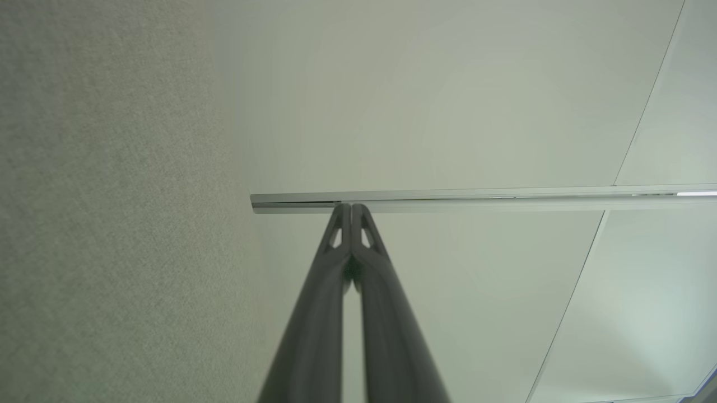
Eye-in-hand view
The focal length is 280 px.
The surface at (67, 34) and the surface at (572, 107) differ in depth, and the closer of them is the surface at (67, 34).
Out of the surface at (462, 34) and the surface at (654, 217), closest to the camera is the surface at (462, 34).
Between the surface at (425, 145) and the surface at (198, 108), the one lying at greater depth is the surface at (425, 145).
The direct distance between the surface at (462, 34) and the surface at (425, 145) works out to 25.0 cm.
The surface at (654, 217) and the surface at (198, 108) sit about 106.1 cm from each other.
The range from the camera to the surface at (593, 252) is 76.2 cm.
